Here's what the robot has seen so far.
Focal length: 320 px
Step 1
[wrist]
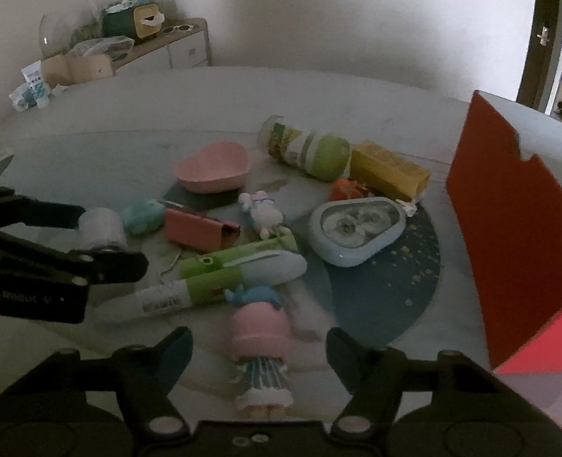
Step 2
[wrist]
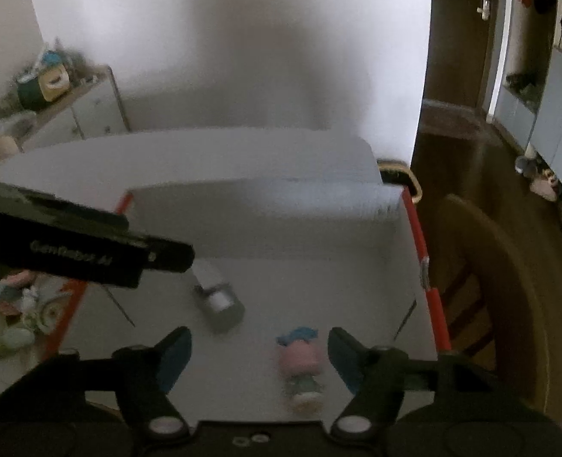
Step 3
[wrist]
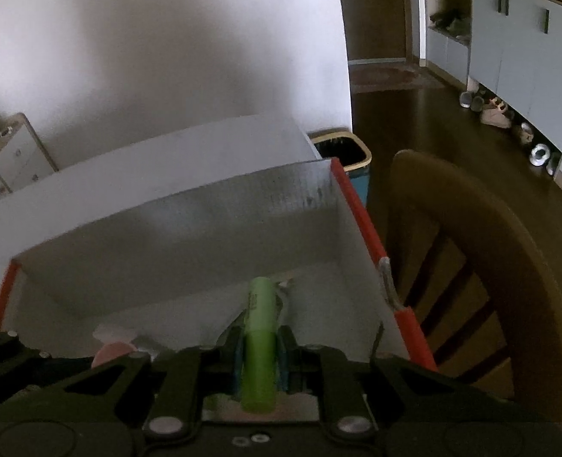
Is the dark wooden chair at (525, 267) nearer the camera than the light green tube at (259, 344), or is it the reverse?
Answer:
light green tube
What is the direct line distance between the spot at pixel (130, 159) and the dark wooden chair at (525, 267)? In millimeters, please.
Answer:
518
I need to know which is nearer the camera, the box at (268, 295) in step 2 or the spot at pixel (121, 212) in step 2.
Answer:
spot at pixel (121, 212) in step 2
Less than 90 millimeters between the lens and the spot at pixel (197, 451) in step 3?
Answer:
Yes
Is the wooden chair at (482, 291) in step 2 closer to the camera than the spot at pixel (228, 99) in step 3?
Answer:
Yes
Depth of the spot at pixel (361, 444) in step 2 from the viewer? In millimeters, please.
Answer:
48
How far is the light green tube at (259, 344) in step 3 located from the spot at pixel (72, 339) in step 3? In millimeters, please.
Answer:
217
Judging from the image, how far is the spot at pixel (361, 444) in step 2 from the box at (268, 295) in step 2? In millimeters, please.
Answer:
264
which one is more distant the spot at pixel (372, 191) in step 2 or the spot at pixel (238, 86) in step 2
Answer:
spot at pixel (238, 86) in step 2
